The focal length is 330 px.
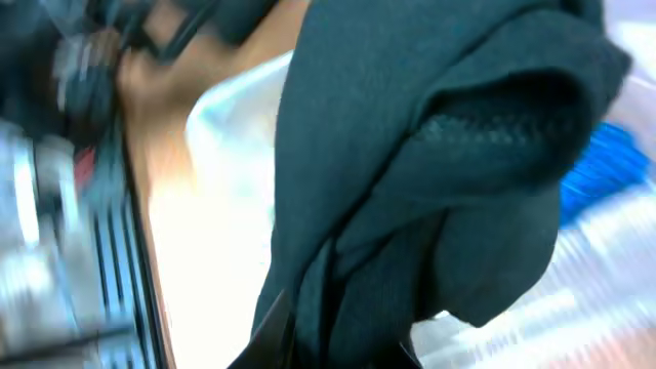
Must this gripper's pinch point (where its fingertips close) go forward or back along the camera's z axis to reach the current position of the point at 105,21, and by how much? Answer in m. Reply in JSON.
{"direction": "forward", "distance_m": 0.184}

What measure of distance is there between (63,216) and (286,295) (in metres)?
0.489

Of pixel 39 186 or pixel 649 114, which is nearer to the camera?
pixel 649 114

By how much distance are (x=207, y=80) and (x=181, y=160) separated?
0.119 metres

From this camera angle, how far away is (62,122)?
0.346 m

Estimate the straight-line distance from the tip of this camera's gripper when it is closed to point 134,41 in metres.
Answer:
0.293

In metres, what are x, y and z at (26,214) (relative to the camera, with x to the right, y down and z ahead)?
(-0.400, 0.042, 0.441)

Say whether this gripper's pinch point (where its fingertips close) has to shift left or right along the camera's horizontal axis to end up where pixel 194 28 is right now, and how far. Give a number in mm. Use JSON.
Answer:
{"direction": "left", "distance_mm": 112}

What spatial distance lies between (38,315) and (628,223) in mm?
660

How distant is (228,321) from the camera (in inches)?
14.72

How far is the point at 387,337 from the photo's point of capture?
63mm

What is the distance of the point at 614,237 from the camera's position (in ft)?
1.043

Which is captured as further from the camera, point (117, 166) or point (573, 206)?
point (117, 166)

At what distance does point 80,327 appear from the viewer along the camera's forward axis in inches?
15.38

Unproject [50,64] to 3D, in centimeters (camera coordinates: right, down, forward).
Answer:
(-24.9, -10.8, 29.9)

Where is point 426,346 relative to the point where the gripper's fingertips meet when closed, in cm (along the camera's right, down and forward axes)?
(10.0, 12.6, 23.0)

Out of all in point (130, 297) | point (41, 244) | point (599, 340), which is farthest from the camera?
point (41, 244)

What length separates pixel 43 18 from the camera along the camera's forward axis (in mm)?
269

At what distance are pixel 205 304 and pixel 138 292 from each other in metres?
0.082

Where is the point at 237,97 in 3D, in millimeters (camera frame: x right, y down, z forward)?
(-80, -78, 303)

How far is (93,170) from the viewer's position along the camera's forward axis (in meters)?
0.442

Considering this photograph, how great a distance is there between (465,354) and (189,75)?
1.582ft

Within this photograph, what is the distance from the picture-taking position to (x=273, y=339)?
62 mm

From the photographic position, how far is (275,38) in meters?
0.462

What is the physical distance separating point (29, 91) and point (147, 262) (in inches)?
8.51

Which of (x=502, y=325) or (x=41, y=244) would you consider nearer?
(x=502, y=325)

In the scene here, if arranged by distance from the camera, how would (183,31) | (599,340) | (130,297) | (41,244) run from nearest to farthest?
(183,31)
(599,340)
(130,297)
(41,244)
